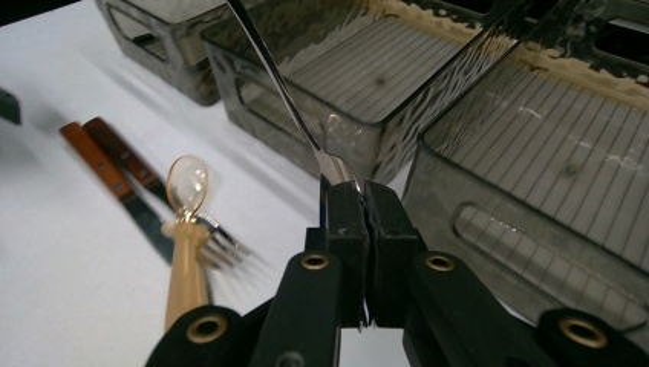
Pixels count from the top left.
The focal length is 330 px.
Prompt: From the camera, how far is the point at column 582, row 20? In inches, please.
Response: 11.4 inches

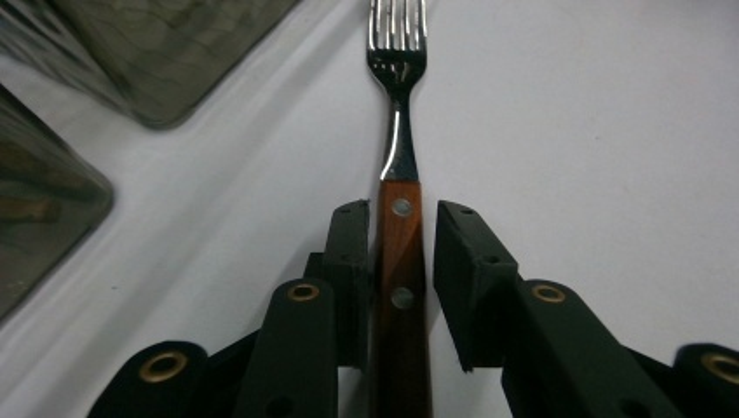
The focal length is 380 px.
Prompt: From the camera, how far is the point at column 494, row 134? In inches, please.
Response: 5.4 inches

